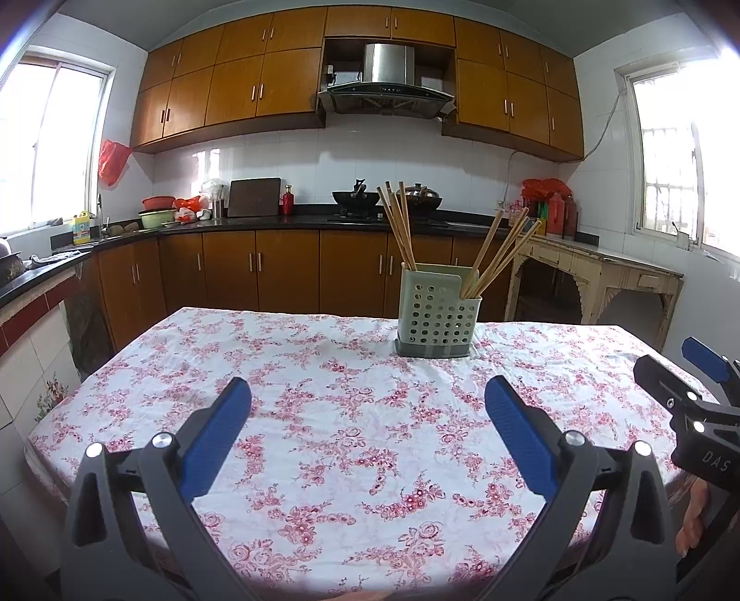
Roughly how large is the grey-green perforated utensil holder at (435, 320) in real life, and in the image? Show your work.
Physical size ≈ 15.5 cm
Edge pixels: (435, 357), (443, 265)
Apparent size = √((443 − 435)² + (357 − 265)²) = 92 px
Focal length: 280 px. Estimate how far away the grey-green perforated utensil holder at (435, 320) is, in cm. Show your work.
Distance from the camera = focal length × physical size / apparent size = 280 × 15.5 / 92 = 47.2 cm
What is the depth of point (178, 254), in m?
1.522
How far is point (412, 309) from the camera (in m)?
0.431
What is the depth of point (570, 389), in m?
0.350
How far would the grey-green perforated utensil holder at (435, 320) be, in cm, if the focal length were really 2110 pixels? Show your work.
Distance from the camera = focal length × physical size / apparent size = 2110 × 15.5 / 92 = 355.5 cm
